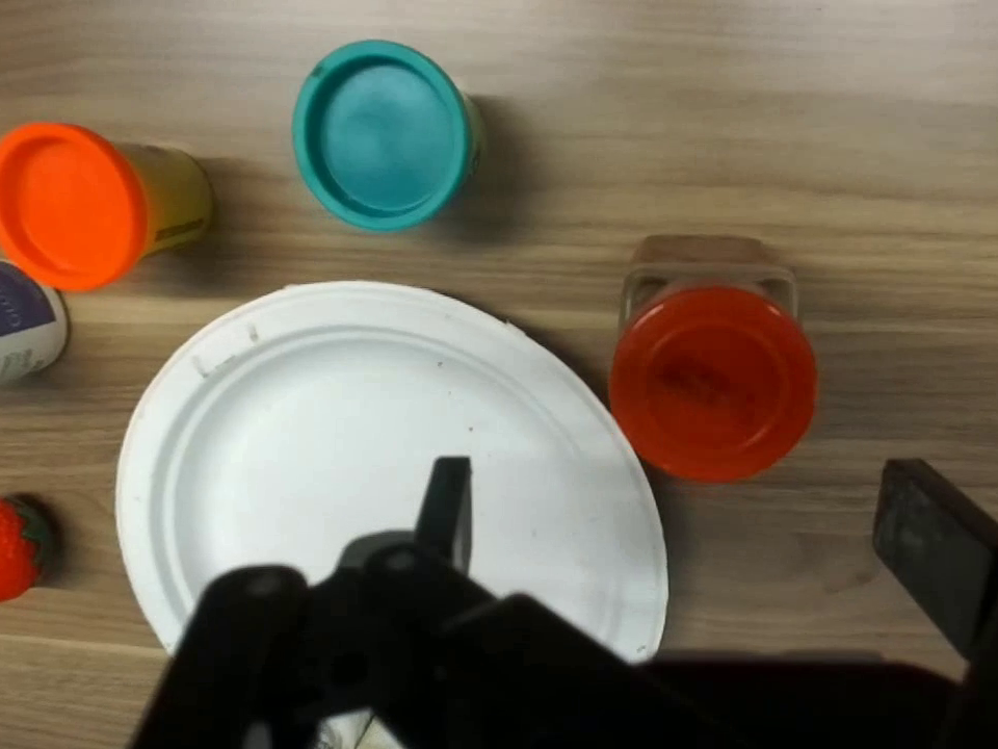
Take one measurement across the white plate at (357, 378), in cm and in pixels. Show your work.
True size ≈ 19.9 cm
Edge pixels: (120, 463), (643, 474)
Size in the image = √((643 - 120)² + (474 - 463)²) = 523 px
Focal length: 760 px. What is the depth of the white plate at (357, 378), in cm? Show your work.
Depth = focal length · true size / size in the image = 760 · 19.9 / 523 = 28.9 cm
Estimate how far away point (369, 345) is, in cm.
27.7
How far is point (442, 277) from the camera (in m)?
0.28
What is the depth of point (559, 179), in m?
0.26
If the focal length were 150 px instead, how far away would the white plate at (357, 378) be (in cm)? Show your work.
Depth = focal length · true size / size in the image = 150 · 19.9 / 523 = 5.7 cm
